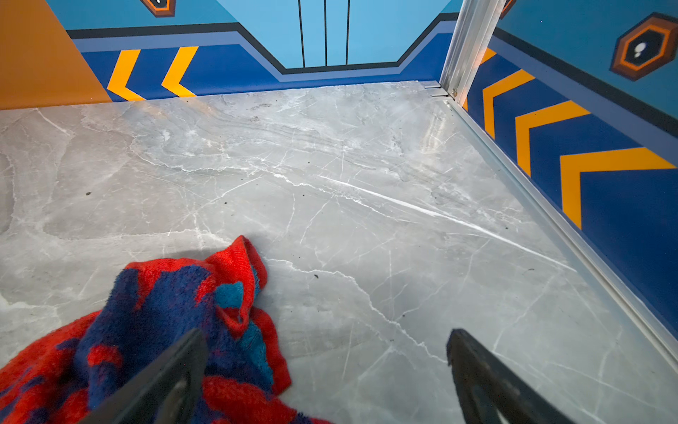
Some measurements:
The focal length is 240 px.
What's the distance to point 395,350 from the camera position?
roughly 6.1 in
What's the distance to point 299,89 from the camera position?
roughly 15.3 in
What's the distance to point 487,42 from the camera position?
roughly 14.4 in
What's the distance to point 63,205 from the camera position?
roughly 9.2 in
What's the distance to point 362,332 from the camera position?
roughly 6.4 in
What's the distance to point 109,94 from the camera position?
roughly 15.3 in
